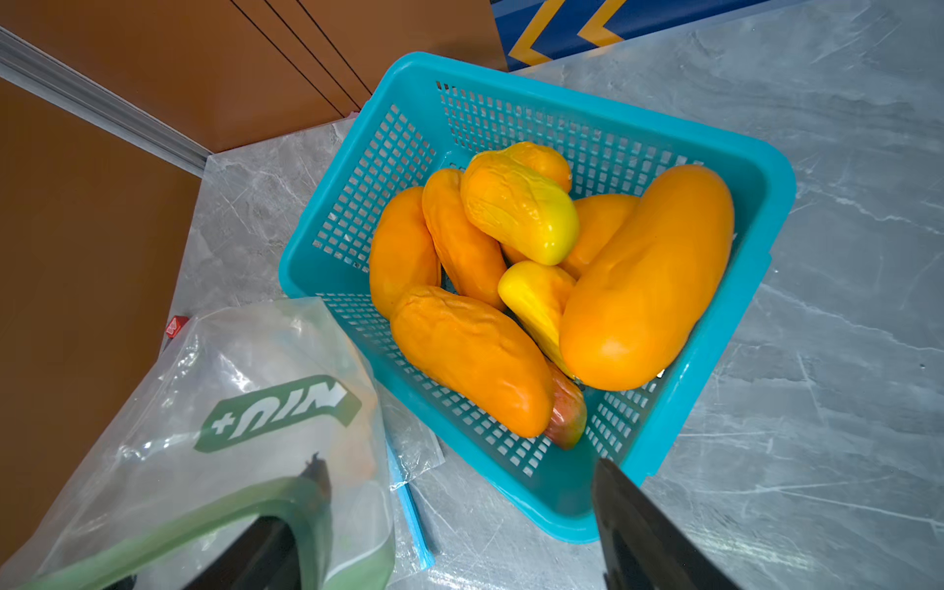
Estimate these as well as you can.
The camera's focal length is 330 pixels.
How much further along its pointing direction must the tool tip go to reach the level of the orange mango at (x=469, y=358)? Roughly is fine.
~14 centimetres
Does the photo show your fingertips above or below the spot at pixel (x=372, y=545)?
above
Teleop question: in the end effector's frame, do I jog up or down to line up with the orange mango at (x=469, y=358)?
down
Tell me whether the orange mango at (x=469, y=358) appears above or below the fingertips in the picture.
above
